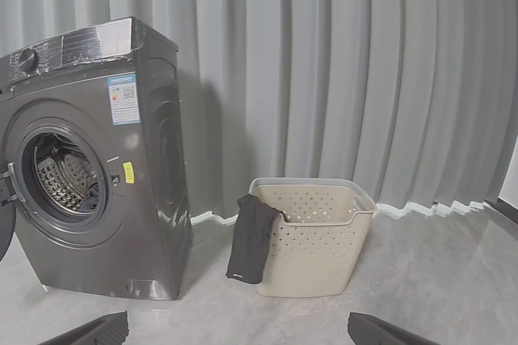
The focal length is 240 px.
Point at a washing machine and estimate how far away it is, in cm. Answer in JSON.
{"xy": [78, 161], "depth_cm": 88.9}
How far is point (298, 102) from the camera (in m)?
1.044
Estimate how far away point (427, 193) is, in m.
1.236
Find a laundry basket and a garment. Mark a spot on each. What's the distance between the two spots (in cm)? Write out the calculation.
Laundry basket: at (316, 246), depth ~ 68.0 cm
Garment: at (258, 217), depth ~ 63.4 cm
Difference across the image ~ 20.5 cm
Depth difference = 68.0 - 63.4 = 4.6 cm
Straight-line distance = sqrt(difference across the image**2 + depth difference**2) = sqrt(20.5**2 + 4.6**2) = 21.0 cm
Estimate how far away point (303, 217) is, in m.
0.907
